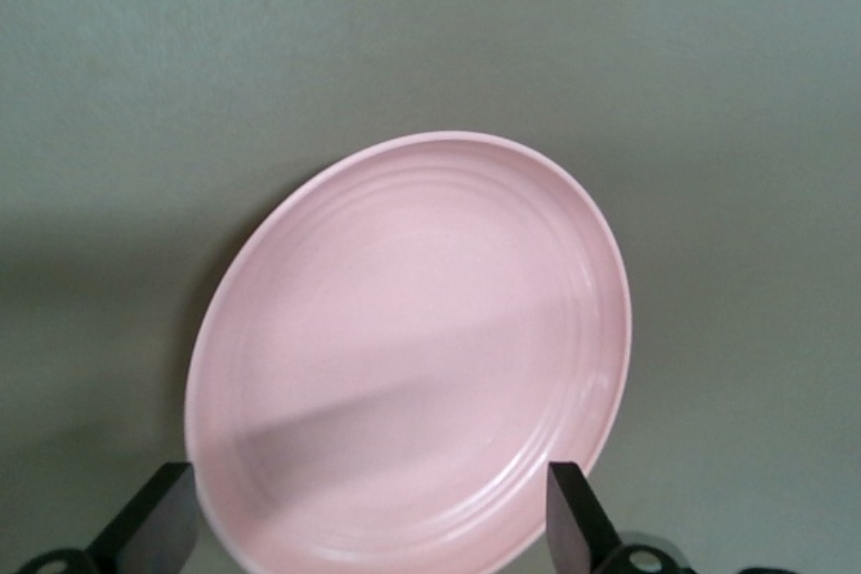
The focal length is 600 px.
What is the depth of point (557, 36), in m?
0.26
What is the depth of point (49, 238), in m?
0.19
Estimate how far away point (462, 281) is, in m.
0.26
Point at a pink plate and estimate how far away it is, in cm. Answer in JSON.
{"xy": [413, 339], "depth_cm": 25.3}
